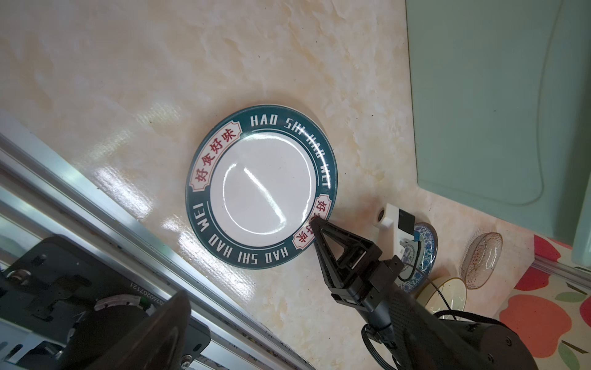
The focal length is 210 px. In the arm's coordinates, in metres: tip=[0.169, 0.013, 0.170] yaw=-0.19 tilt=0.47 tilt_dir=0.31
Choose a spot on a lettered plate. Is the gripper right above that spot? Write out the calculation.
Lettered plate: at (261, 181)
Where the gripper would land: (231, 195)
Error right in the image ≈ 0.037 m
Error up in the image ≈ 0.011 m
Image right, in the arm's axes = (cos(yaw), sin(yaw)) = (cos(-0.19), sin(-0.19)) = (0.982, -0.189)
Image up, in the arm's axes = (-sin(yaw), cos(yaw)) = (0.189, 0.982)
Move = error right × image right + error up × image up = 0.037 × (0.982, -0.189) + 0.011 × (0.189, 0.982) = (0.038, 0.004) m
Target = tip + move = (0.169, 0.013) + (0.038, 0.004) = (0.207, 0.017) m
Distance to move = √(0.038² + 0.004²) = 0.038 m
Lined up (within 0.02 m)? 0.038 ≥ 0.02, so no
